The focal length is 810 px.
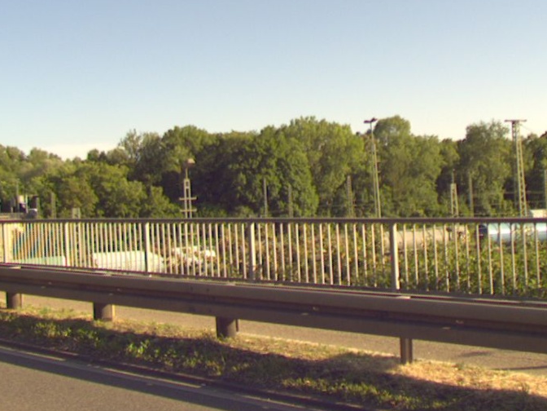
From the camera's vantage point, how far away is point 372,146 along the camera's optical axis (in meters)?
39.4

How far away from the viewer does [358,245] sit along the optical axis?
432 inches

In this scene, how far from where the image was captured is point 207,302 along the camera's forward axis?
7.62 m

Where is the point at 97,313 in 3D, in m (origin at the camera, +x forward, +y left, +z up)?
(9.67, 2.11, -1.25)

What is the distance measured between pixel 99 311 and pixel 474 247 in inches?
171

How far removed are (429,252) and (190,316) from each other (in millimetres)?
2998

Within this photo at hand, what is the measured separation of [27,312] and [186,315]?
190 centimetres

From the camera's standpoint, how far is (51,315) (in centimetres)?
931

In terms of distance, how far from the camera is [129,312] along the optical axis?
10.1m

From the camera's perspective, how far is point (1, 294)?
12.3 m

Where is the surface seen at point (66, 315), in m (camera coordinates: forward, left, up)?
(9.33, 2.40, -1.22)

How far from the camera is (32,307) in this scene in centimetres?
1055

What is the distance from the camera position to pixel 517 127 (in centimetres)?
6750

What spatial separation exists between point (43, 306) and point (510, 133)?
6253cm

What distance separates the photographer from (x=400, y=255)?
10.7m

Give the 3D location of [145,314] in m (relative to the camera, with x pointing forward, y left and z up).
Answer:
(9.88, 1.57, -1.28)

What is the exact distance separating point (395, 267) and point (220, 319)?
11.0 ft
